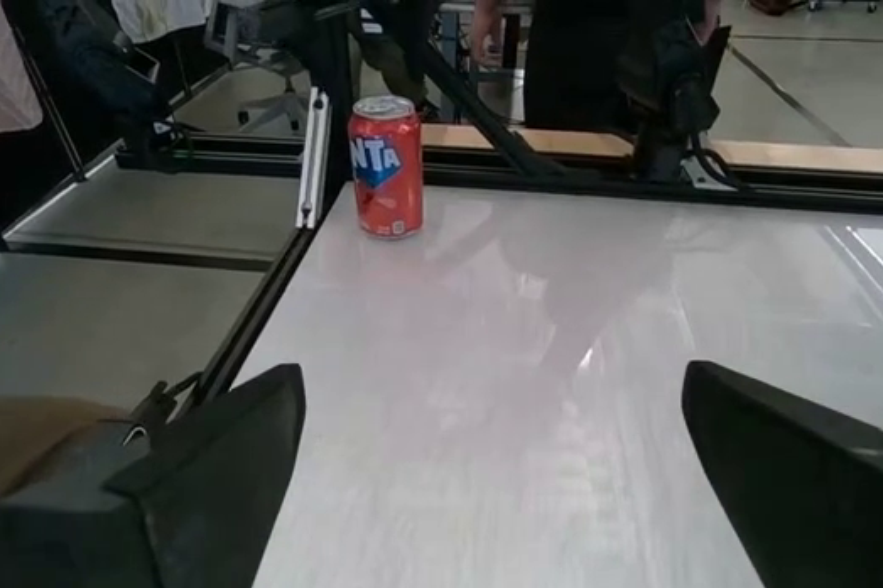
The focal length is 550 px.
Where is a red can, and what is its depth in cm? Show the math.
Location: (385, 166)
Opposite edges: (383, 95), (389, 237)
Apparent size = sqrt((389 - 383)^2 + (237 - 95)^2) = 142 px
Actual size: about 12.9 cm
Distance from the camera = focal length * actual size / apparent size = 550 * 12.9 / 142 = 50.0 cm
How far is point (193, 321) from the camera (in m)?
1.671
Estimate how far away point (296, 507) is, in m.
0.317
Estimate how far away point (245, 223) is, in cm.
212.1
